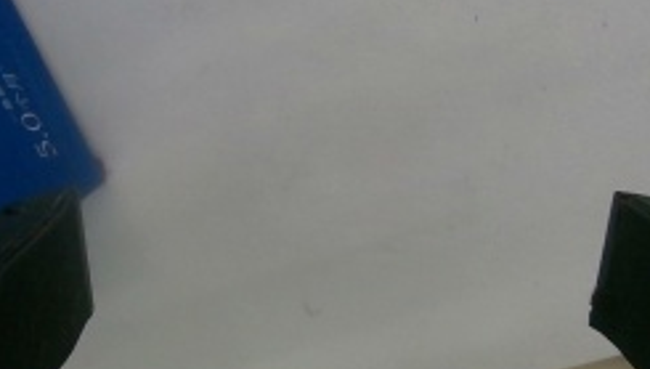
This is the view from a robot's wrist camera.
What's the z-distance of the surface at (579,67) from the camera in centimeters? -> 21.0 cm
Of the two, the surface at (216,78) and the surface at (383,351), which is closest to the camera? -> the surface at (216,78)
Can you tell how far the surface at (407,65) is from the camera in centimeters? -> 21.0 cm
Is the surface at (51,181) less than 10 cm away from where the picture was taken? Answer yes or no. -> no
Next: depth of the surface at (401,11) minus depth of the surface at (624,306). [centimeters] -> 11.2 cm
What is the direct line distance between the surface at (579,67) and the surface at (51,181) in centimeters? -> 18.8 cm
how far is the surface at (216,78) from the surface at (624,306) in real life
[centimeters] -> 15.9 cm
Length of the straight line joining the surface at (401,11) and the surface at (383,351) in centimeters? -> 14.0 cm
